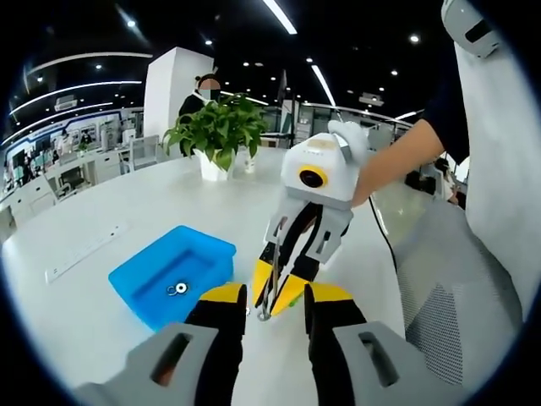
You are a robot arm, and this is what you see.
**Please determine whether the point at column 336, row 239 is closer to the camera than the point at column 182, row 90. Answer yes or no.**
yes

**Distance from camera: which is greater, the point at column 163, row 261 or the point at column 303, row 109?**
the point at column 303, row 109

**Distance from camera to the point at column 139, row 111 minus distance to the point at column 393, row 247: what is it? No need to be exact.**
3.5 m

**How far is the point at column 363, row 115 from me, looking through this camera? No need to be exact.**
4.8 m

